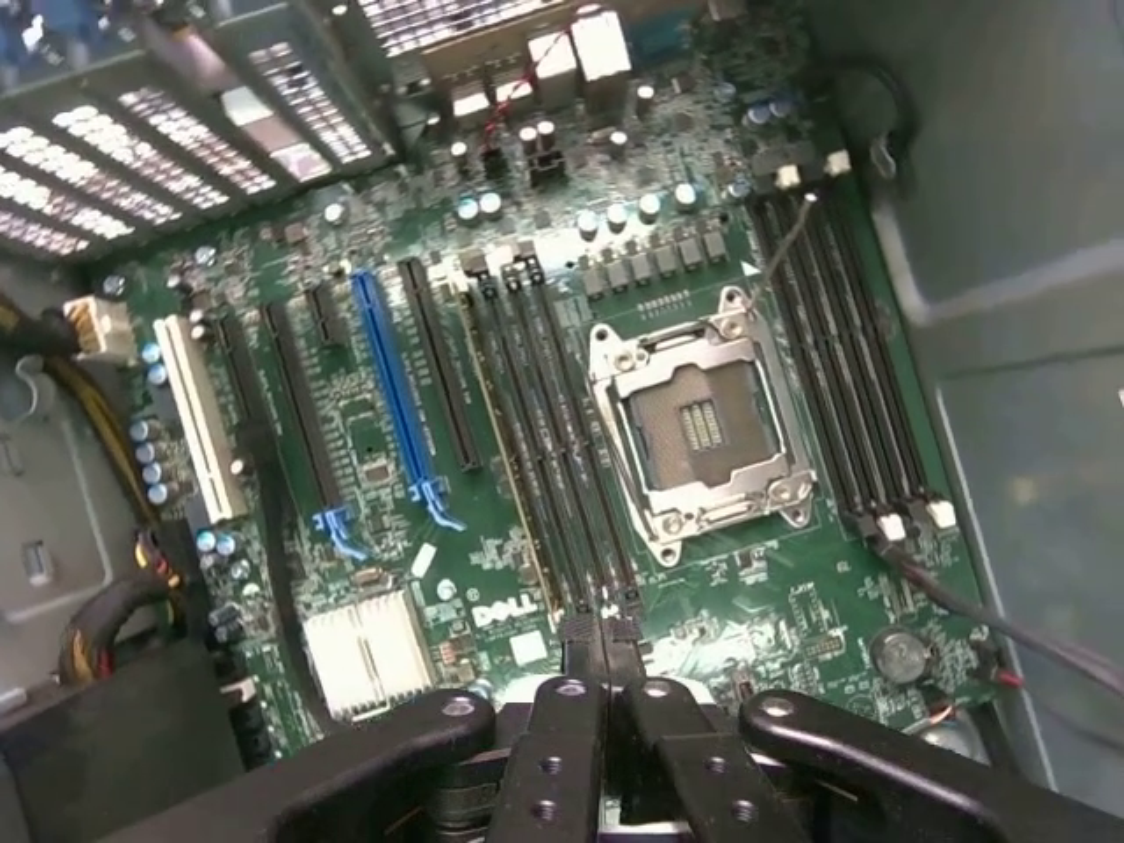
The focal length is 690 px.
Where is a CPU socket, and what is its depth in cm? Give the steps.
Pixel: (692, 396)
Endpoints: (671, 326), (730, 523)
Span in the image = √((730 − 671)² + (523 − 326)²) = 206 px
True span ≈ 8.4 cm
Depth = focal length × true span ÷ span in the image = 690 × 8.4 ÷ 206 = 28.1 cm
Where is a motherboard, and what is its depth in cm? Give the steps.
Pixel: (575, 359)
Endpoints: (193, 530), (902, 327)
Span in the image = √((902 − 193)² + (530 − 327)²) = 737 px
True span ≈ 31.0 cm
Depth = focal length × true span ÷ span in the image = 690 × 31.0 ÷ 737 = 29.0 cm
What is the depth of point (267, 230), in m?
0.294
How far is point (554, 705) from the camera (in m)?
0.103
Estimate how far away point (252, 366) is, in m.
0.293
